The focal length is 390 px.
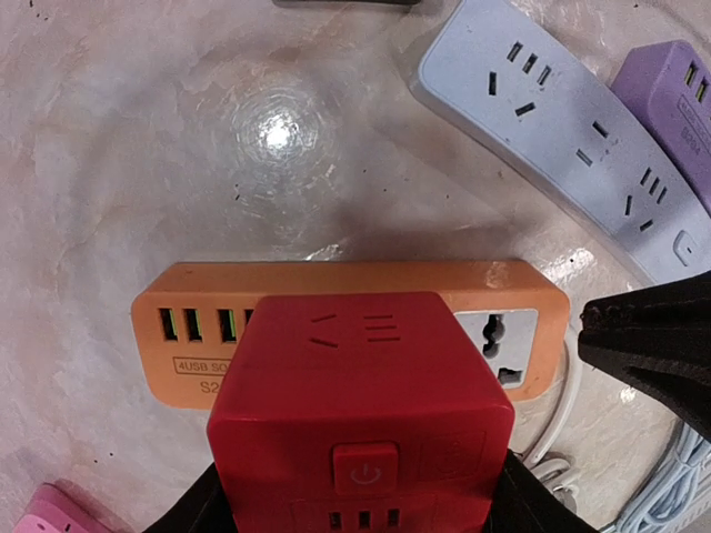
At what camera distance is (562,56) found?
4.17 inches

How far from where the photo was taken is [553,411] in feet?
0.596

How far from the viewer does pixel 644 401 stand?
0.614 feet

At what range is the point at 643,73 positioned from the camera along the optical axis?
11.5cm

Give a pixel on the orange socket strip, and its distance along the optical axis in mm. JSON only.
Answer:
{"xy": [368, 279], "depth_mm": 135}

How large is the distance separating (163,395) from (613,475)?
281mm

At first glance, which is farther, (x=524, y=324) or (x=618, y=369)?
(x=524, y=324)

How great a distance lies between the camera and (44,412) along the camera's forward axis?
0.562 ft

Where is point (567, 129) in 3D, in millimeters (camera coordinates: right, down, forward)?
(71, -46, 114)

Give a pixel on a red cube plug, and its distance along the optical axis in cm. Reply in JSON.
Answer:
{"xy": [360, 389], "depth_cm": 7.3}

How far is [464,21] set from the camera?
10.3 centimetres

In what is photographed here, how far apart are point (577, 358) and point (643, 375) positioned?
0.097 meters

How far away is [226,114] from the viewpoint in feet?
0.442

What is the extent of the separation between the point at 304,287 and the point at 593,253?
12.9 centimetres

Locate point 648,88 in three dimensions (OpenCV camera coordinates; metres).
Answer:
(0.111, -0.068, 0.110)

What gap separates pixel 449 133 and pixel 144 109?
120 mm

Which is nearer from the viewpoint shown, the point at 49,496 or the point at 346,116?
the point at 346,116

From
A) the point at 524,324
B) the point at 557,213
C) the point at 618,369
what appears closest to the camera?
the point at 618,369

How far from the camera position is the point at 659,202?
0.400ft
